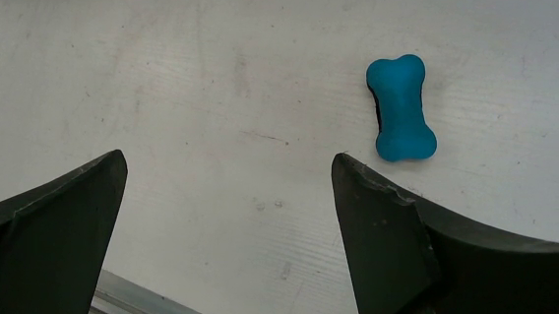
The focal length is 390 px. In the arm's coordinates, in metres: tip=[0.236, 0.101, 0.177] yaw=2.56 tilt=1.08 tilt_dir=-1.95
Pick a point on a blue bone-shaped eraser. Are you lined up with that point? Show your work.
Blue bone-shaped eraser: at (400, 109)
Going straight down, the gripper lands at: (311, 168)
Offset right in the picture ≈ 0.067 m
Offset up in the picture ≈ 0.039 m
Picture right, in the arm's axes = (cos(yaw), sin(yaw)) = (cos(2.56), sin(2.56)) = (-0.836, 0.549)
Picture up, in the arm's axes = (-sin(yaw), cos(yaw)) = (-0.549, -0.836)
Move = offset right · picture right + offset up · picture up = 0.067 · (-0.836, 0.549) + 0.039 · (-0.549, -0.836) = (-0.077, 0.004) m
Goal = tip + move = (0.236, 0.101) + (-0.077, 0.004) = (0.159, 0.105) m
Distance to move = √((-0.077)² + 0.004²) = 0.077 m
Lined up (within 0.02 m)? 0.077 ≥ 0.02, so no
